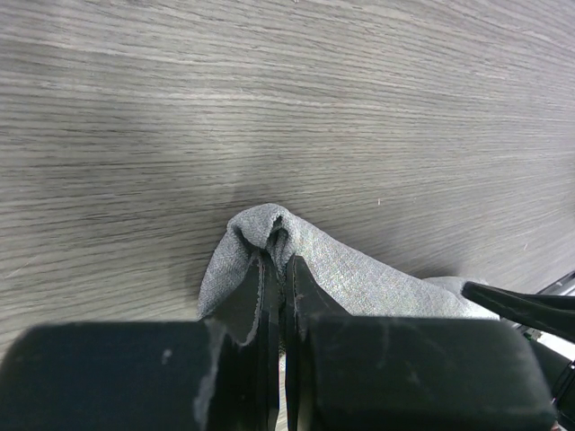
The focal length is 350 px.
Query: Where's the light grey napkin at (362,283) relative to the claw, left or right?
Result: right
